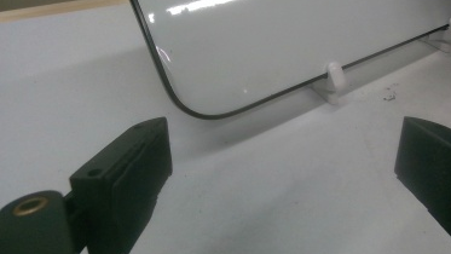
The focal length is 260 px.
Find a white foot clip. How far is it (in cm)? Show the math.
Pixel: (330, 86)
Endpoints: (323, 96), (342, 73)
Apparent span = √((342 - 323)² + (96 - 73)²) = 30 px
True span ≈ 2.5 cm
Depth = focal length · true span / apparent span = 260 · 2.5 / 30 = 21.7 cm
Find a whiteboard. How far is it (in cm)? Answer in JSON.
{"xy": [248, 27], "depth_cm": 17.8}
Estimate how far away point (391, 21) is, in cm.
23.7
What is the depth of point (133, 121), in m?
0.203
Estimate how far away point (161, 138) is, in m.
0.084
